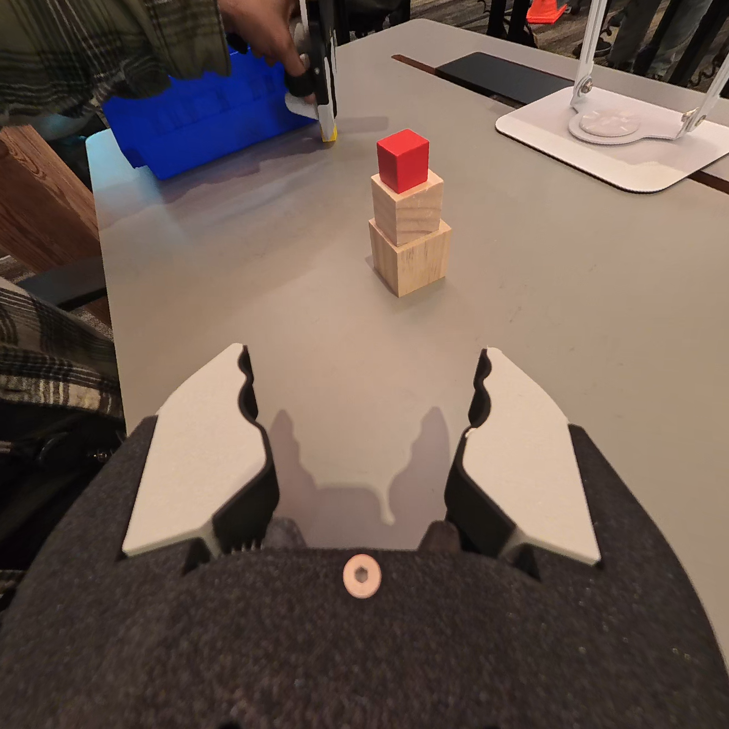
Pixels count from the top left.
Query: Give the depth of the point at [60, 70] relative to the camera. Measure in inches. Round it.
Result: approx. 11 inches
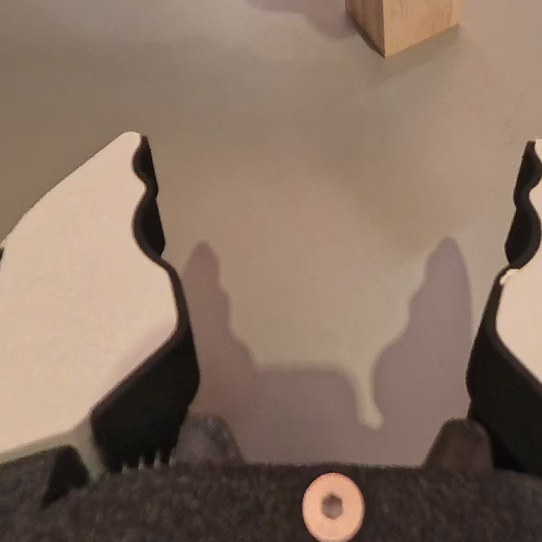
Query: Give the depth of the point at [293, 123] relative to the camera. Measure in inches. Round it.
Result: approx. 10 inches
